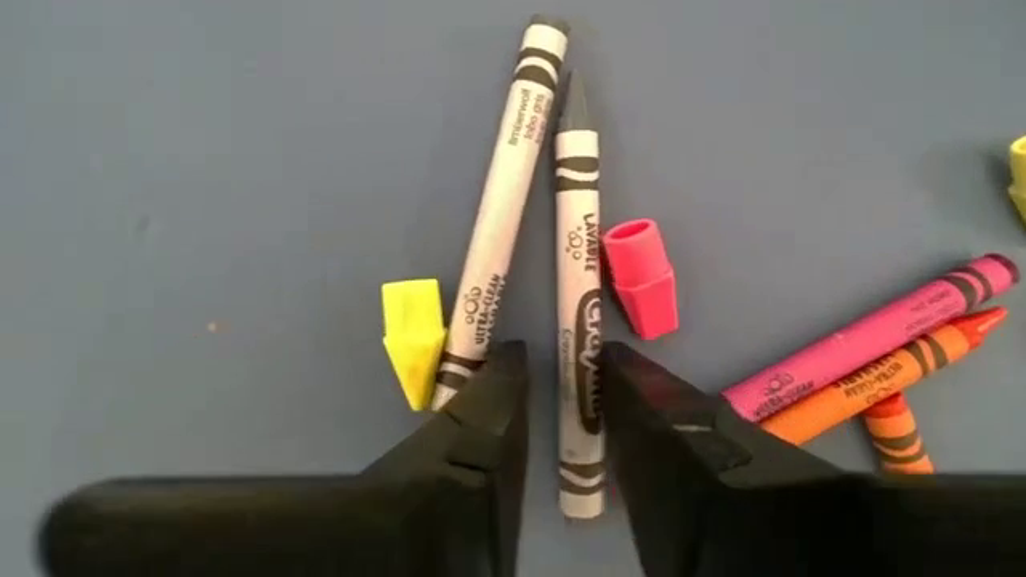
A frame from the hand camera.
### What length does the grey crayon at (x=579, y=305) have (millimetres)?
Around 85 millimetres.

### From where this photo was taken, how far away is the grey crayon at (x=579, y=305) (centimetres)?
Around 10.0 centimetres.

